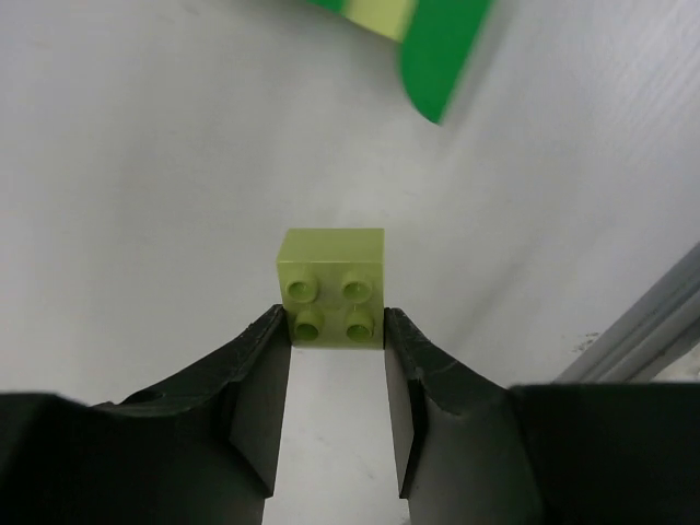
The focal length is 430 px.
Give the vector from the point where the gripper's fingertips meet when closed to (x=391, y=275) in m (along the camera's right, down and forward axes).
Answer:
(0.023, -0.013, 0.045)

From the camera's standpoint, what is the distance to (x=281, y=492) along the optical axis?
0.962 feet

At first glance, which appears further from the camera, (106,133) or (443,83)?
(106,133)

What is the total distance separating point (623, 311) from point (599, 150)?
0.237ft

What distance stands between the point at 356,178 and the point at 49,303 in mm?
201

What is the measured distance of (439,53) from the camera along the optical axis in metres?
0.11

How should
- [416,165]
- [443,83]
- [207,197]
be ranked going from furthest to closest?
1. [207,197]
2. [416,165]
3. [443,83]

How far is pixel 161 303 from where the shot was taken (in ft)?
0.76

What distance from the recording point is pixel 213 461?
2.58 inches

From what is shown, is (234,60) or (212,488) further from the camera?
(234,60)

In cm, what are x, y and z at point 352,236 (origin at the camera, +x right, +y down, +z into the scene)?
(0.0, -1.0, 13.5)

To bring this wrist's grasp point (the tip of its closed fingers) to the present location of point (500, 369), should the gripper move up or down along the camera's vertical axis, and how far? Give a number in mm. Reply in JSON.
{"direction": "down", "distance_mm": 33}

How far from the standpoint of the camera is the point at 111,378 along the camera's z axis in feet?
0.89

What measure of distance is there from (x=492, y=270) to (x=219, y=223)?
0.412ft

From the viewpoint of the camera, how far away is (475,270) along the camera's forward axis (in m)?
0.19

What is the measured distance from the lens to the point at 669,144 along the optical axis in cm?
14.8

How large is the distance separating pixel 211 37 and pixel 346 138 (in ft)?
0.21

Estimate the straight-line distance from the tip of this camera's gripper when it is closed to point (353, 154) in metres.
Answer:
0.07

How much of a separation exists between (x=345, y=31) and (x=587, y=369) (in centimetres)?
18.0

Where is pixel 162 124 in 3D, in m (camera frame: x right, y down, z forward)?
(-0.081, -0.062, 0.181)

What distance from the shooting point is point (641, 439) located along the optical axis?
0.03m

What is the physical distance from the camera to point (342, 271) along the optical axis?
0.406 feet

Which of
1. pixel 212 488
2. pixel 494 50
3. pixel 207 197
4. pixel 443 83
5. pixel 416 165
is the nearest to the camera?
pixel 212 488

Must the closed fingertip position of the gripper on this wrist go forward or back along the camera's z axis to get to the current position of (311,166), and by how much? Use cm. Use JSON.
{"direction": "forward", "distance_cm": 2.8}

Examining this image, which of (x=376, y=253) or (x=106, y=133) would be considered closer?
(x=376, y=253)

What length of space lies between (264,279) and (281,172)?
56 millimetres

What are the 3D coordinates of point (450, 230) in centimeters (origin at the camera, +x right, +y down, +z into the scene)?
(4.1, -1.6, 17.9)
